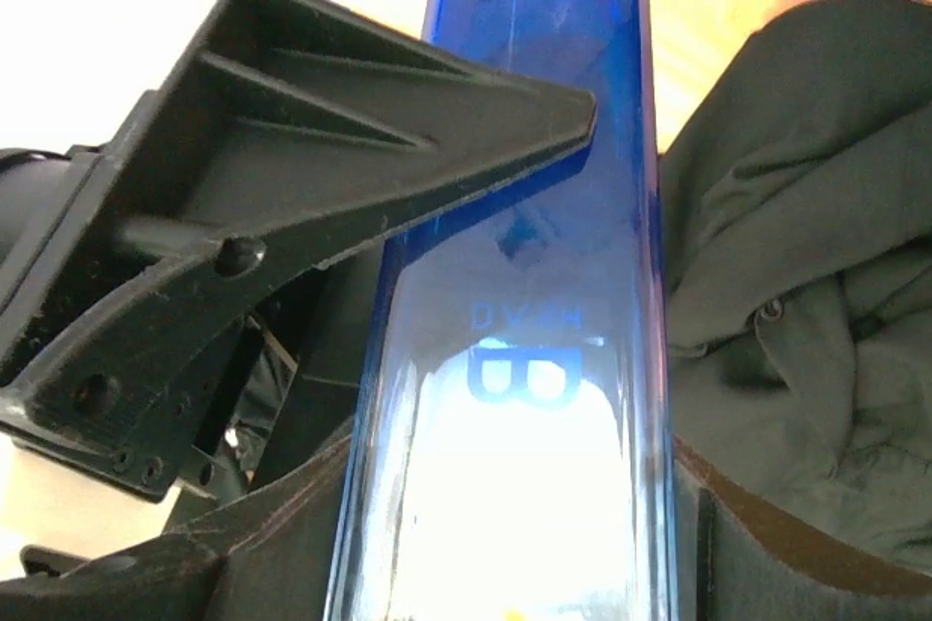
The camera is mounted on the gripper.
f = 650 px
Query: hmm, the black cloth located at [929, 395]... left of my hand or right? Format: JSON
Result: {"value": "right"}
Query: Give the distance from the end effector fingertips to the blue bottle located at [504, 618]. I need it in meters. Format: JSON
Result: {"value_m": 0.054}
Query: How far past the fingertips, in the pointing direction, is the black cloth located at [929, 395]? I need it in meters. Format: JSON
Result: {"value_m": 0.089}
